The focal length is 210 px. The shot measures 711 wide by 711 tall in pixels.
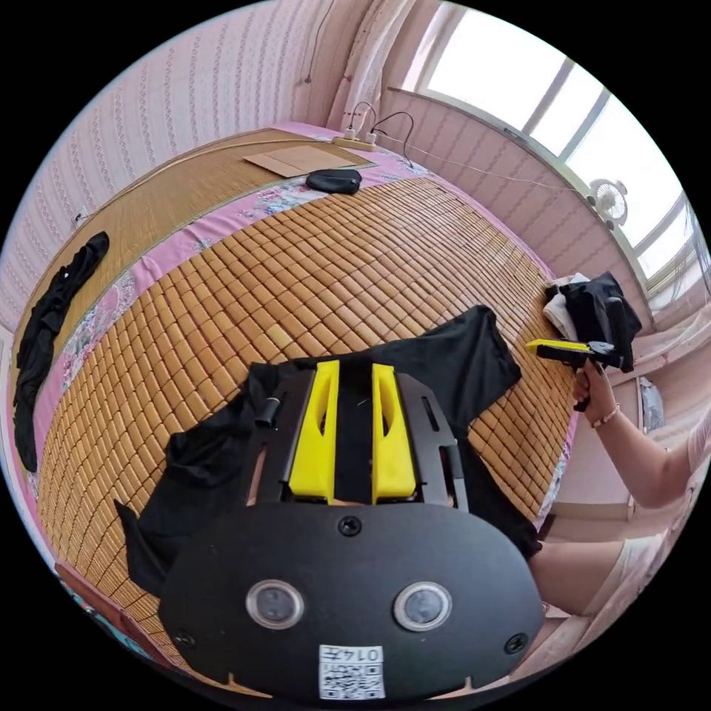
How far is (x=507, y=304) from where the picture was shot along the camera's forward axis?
43.0 centimetres

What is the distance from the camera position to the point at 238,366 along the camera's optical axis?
0.260 metres

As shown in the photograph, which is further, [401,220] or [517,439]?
[401,220]

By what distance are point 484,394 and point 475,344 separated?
92 mm

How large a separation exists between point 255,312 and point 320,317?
4.06 inches

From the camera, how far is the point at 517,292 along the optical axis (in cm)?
46.6

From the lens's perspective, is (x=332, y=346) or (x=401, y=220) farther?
(x=401, y=220)

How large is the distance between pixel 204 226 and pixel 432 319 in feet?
1.775

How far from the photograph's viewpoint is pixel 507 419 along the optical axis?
0.321 m

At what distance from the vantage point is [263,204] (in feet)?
1.278

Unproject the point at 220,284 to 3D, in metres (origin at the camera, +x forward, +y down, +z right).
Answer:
(0.297, -0.135, -0.239)

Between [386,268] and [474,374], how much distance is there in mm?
254

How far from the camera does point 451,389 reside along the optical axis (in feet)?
1.020

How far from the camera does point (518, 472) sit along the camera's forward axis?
0.291 metres

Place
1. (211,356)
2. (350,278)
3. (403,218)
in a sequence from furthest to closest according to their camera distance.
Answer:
(403,218)
(350,278)
(211,356)

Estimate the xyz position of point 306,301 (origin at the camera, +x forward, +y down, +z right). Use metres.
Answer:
(0.316, -0.097, -0.084)

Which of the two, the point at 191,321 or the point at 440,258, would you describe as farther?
the point at 440,258

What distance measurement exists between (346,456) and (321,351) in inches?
5.78

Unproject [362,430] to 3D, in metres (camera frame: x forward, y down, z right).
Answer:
(0.262, 0.088, 0.004)

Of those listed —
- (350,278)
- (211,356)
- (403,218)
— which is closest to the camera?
(211,356)

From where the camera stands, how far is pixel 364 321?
32.6 centimetres

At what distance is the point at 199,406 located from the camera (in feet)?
0.752

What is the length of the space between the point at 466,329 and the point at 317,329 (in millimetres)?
266
